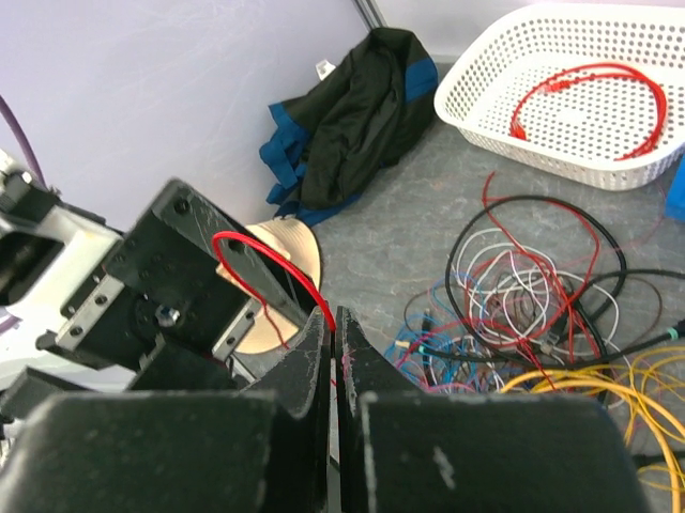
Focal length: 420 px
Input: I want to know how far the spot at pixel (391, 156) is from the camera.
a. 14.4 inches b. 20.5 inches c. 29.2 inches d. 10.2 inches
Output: c
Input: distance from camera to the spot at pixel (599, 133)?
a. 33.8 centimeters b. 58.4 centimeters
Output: b
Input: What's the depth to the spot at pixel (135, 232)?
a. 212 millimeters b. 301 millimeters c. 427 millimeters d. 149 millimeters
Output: a
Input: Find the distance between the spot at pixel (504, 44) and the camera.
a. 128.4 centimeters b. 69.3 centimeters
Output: b
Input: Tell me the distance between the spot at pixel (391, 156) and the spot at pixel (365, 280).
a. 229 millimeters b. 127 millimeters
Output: a
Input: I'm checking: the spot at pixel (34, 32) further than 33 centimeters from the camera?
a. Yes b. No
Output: a
